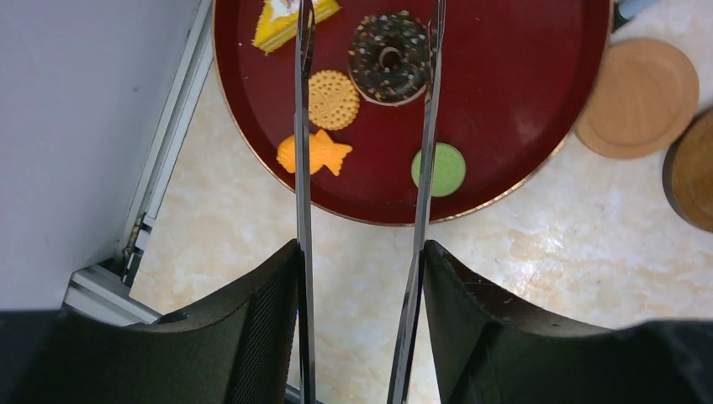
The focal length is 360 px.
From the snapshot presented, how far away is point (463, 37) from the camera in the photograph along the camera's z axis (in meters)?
0.291

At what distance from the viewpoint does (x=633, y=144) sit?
0.284 metres

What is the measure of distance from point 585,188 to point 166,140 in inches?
15.83

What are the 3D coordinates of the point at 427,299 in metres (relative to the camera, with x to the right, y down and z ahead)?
(0.024, 0.036, 0.136)

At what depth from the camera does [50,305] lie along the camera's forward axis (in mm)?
382

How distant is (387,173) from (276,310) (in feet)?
0.757

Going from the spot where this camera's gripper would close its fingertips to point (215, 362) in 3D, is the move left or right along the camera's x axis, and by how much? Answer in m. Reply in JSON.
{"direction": "left", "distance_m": 0.024}

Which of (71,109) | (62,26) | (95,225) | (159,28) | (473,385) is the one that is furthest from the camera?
(95,225)

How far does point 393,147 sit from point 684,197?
233mm

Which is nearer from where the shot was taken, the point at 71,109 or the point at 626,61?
the point at 626,61

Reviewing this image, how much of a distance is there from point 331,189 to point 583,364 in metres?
0.288

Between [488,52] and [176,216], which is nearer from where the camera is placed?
[488,52]

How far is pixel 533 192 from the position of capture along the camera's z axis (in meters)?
0.308

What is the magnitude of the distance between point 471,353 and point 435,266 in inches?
1.55

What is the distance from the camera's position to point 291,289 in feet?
0.394

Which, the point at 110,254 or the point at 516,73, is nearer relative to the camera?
the point at 516,73

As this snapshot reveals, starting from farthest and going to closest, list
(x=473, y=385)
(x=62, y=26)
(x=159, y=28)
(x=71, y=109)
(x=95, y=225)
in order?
(x=95, y=225) > (x=159, y=28) > (x=71, y=109) > (x=62, y=26) > (x=473, y=385)

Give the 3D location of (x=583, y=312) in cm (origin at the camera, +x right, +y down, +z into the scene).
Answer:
(19.7, 9.8, 31.9)

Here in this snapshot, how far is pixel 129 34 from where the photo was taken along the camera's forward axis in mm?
309

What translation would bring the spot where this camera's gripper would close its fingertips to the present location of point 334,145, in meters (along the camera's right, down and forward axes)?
(-0.024, -0.067, 0.160)

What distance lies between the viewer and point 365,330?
1.159ft

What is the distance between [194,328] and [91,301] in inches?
17.20

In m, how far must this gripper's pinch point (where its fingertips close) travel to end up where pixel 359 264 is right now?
0.197

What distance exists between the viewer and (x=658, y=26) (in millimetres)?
272

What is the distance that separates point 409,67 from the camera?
27.0 cm

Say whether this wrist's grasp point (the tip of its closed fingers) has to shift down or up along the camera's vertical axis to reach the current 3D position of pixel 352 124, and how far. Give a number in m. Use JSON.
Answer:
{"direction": "up", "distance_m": 0.086}

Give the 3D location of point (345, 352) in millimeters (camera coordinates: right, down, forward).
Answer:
(-16, 149, 360)
